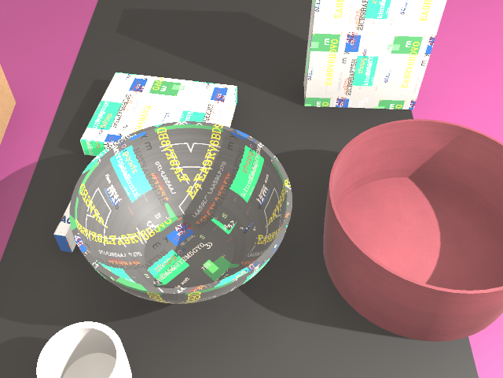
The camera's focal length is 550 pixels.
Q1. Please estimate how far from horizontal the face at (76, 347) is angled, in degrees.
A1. 89

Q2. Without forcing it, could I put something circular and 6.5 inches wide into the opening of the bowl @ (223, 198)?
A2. No

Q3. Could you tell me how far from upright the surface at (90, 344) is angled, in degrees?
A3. 1

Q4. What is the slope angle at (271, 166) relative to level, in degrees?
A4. 80

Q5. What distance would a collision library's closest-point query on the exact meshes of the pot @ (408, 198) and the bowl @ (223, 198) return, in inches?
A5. 0.8

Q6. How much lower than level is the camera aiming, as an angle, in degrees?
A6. 49

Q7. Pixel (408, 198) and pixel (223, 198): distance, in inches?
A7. 4.6

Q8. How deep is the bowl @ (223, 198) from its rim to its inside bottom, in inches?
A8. 1.9

